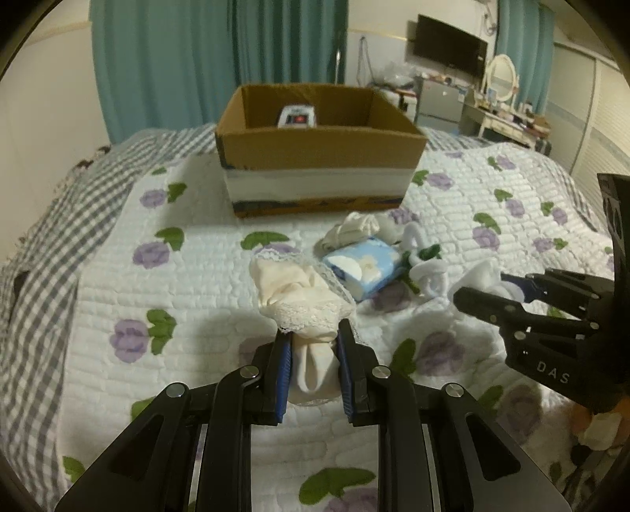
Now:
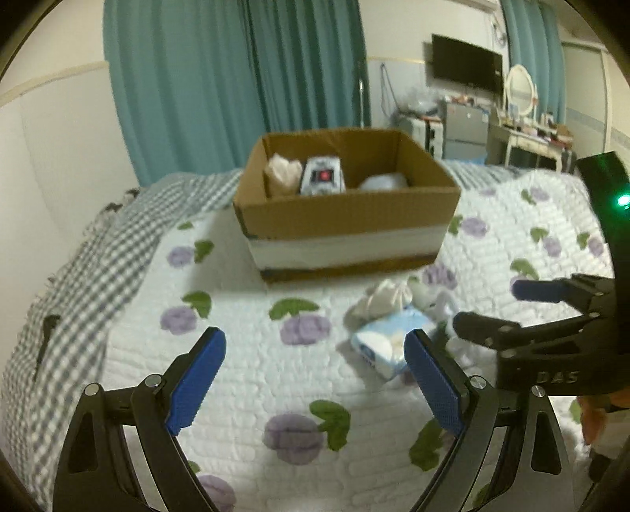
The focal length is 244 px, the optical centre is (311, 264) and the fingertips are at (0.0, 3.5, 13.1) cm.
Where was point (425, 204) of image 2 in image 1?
[393, 146]
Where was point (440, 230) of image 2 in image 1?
[406, 173]
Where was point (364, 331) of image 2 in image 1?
[333, 255]
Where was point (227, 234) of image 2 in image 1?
[200, 177]
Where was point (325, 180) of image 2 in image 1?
[300, 122]
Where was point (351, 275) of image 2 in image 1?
[321, 212]
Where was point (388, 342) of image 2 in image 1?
[358, 264]
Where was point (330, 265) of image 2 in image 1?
[301, 199]
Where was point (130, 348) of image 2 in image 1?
[102, 286]
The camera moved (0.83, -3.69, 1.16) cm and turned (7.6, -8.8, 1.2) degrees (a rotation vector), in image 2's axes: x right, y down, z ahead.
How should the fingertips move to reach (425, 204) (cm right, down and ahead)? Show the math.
Match in image 1: (393, 146)
Lens distortion: too large to triangulate
Depth ≈ 20.3 cm
Right of the camera ≈ 10.4 cm
Down from the camera ≈ -5.5 cm
From the fingertips = (right, down, depth) - fingertips = (10.4, -5.5, 20.3) - (0.0, 3.5, 13.1) = (10.4, -9.0, 7.2) cm
Between the fingers? no
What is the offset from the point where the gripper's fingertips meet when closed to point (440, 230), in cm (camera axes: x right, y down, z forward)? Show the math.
Match in image 1: (406, 173)
Lens distortion: too large to triangulate
Depth ≈ 23.0 cm
Right of the camera ≈ 13.6 cm
Down from the camera ≈ -3.6 cm
From the fingertips = (right, down, depth) - fingertips = (13.6, -3.6, 23.0) - (0.0, 3.5, 13.1) = (13.6, -7.1, 9.9) cm
Between the fingers? no
